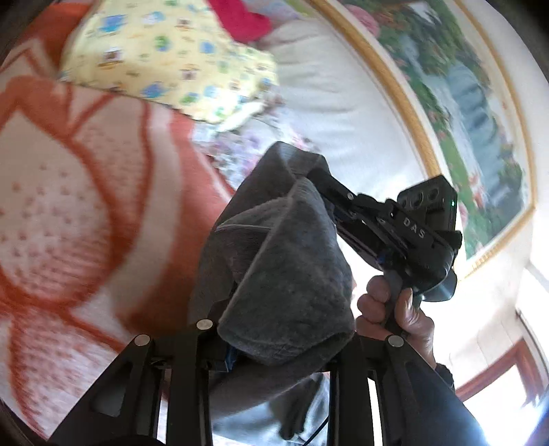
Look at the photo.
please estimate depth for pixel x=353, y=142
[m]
0.540 meters
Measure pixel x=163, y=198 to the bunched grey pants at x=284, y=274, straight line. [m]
0.224 meters
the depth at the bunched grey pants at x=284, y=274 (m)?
0.079 meters
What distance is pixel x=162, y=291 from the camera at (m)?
0.188 meters
